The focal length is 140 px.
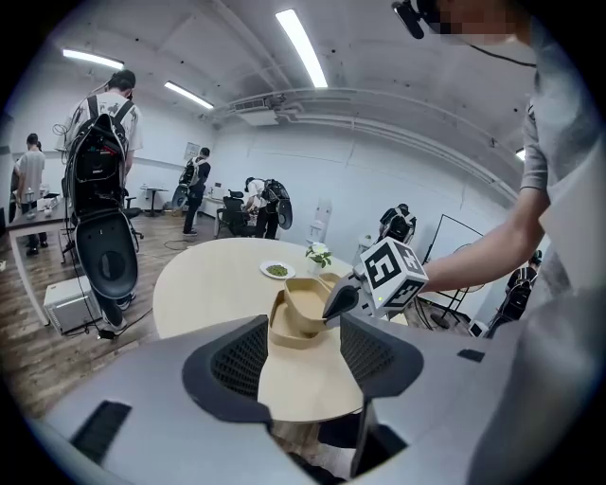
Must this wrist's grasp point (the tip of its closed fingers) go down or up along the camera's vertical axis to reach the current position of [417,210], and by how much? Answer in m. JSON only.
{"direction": "up", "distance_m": 0.686}

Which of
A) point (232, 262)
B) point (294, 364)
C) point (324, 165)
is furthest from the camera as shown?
point (324, 165)

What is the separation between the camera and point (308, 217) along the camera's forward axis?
10.087 feet

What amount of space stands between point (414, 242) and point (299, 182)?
2.700 metres

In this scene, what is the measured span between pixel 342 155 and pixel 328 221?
144.4cm

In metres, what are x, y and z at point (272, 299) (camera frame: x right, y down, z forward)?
(-0.094, 0.175, 0.422)

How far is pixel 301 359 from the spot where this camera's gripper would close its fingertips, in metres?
0.238

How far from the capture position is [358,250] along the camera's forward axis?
2.707 meters

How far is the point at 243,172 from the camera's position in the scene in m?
3.582

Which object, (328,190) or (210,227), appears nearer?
(328,190)

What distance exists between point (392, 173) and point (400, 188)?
1.051ft

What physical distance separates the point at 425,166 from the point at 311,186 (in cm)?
243.3

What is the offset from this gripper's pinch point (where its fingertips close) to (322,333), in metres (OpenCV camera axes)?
(0.044, 0.184, 0.226)

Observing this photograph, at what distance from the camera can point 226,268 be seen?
0.513 m

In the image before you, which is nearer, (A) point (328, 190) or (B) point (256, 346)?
(B) point (256, 346)

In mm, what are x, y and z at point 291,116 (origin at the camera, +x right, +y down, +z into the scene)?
(-251, -2785, 2531)

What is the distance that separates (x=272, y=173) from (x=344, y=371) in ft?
12.254

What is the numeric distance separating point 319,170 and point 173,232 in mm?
3430

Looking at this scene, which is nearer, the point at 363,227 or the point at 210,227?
the point at 363,227

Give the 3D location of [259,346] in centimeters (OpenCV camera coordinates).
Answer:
(-3.3, 8.0, 9.4)

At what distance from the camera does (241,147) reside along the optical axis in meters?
3.543

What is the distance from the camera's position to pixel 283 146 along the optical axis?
10.201 ft

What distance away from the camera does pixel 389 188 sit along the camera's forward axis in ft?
8.003

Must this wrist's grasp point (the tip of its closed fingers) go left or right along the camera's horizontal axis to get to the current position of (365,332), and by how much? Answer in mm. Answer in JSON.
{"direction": "right", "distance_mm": 32}

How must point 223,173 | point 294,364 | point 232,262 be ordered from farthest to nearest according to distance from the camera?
1. point 223,173
2. point 232,262
3. point 294,364

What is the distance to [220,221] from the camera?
8.967 feet

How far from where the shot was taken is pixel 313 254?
64.7 centimetres
